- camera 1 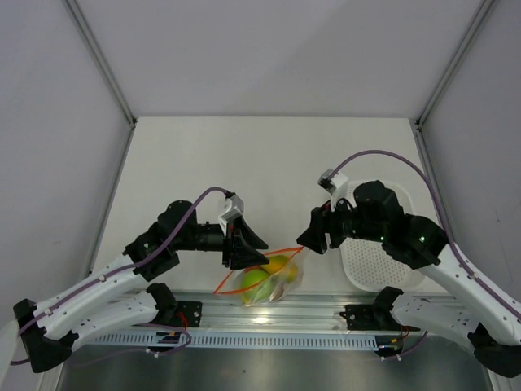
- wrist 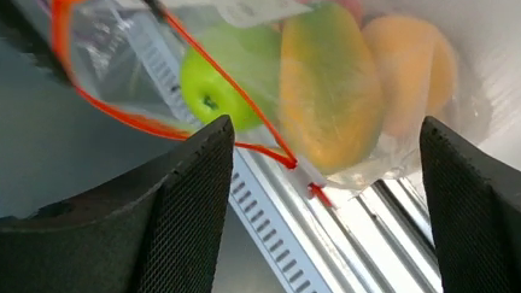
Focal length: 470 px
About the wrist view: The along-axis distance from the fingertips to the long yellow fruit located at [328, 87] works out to 109 mm.
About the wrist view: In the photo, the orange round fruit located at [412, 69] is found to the right of the gripper.
